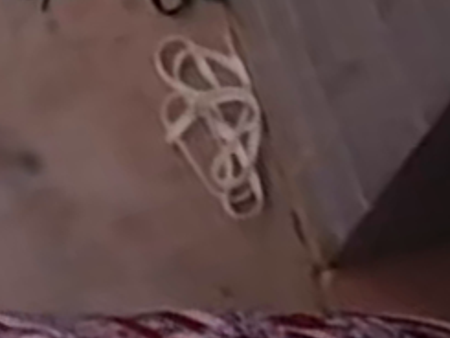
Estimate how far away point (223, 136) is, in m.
1.038
